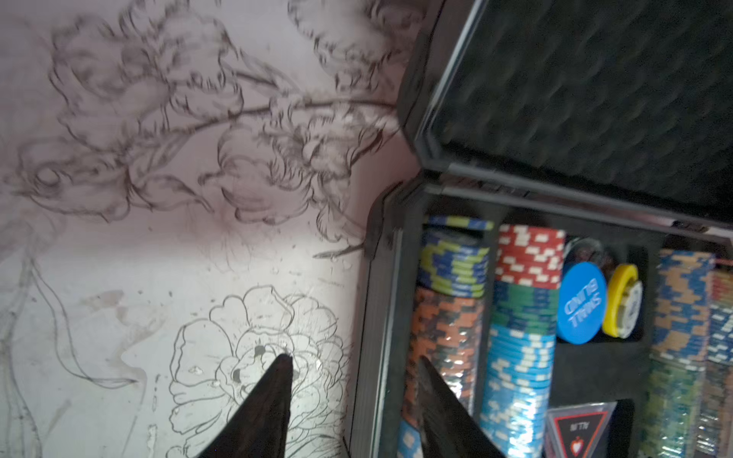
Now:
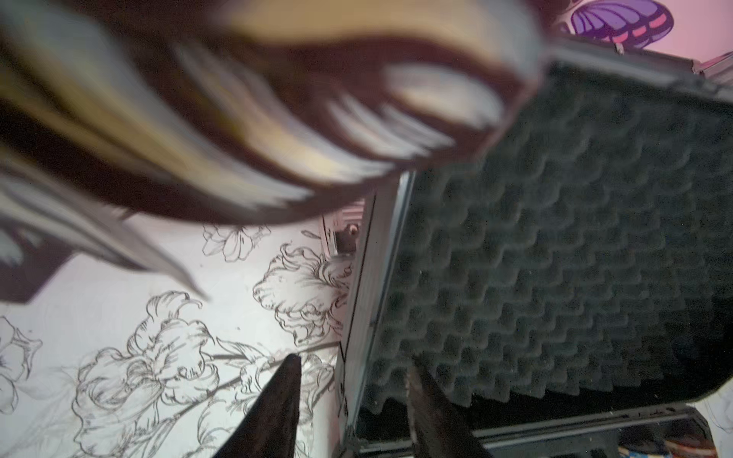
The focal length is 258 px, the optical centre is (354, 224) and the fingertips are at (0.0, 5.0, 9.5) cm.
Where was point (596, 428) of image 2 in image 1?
[648, 226]
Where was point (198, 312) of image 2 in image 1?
[215, 9]
